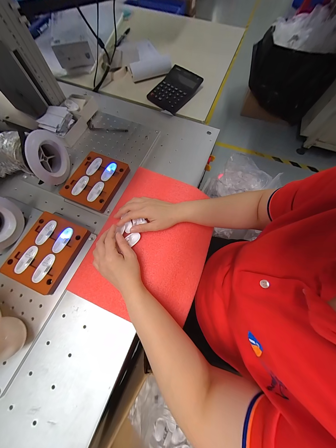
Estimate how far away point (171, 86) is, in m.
0.516
